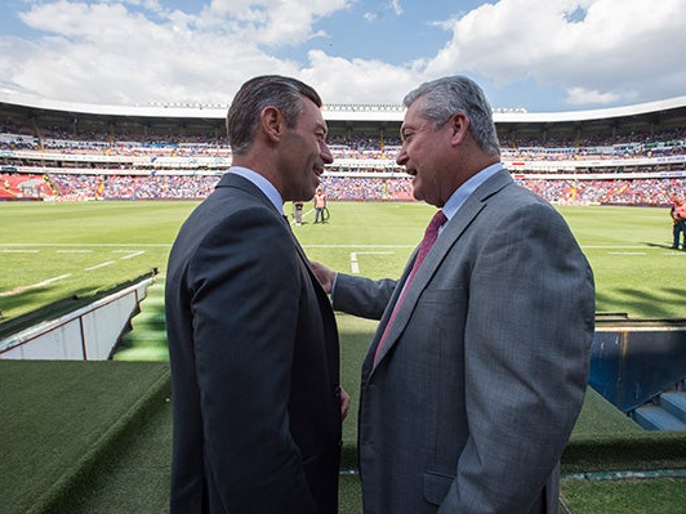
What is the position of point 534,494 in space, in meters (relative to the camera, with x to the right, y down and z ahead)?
(0.56, 0.69, 1.24)

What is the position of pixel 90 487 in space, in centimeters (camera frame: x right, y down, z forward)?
(-144, 132, 241)

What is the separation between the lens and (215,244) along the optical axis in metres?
1.20

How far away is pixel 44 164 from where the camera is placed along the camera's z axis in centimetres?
5896

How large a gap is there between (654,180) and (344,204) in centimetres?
4315

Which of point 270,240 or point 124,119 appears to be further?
point 124,119

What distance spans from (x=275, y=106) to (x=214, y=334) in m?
0.85

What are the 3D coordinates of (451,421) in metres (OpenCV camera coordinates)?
(0.37, 0.56, 1.43)

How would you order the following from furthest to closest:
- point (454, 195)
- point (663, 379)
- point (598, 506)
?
point (663, 379), point (598, 506), point (454, 195)

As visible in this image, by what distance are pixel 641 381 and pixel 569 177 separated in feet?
212

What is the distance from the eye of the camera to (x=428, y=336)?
4.66ft

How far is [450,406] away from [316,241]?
521 inches

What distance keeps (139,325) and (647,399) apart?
22.4ft

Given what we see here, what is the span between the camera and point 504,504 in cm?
121

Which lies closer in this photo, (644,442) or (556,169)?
(644,442)

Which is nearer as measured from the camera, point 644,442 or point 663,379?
point 644,442

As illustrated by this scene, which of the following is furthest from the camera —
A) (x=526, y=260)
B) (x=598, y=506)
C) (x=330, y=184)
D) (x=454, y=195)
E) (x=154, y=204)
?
(x=330, y=184)

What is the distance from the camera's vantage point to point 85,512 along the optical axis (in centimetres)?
224

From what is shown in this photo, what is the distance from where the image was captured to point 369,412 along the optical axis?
5.26 feet

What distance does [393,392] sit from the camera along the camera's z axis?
154cm

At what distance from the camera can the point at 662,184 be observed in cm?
5426

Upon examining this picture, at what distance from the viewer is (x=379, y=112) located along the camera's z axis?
6277 centimetres

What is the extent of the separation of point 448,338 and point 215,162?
6640 cm
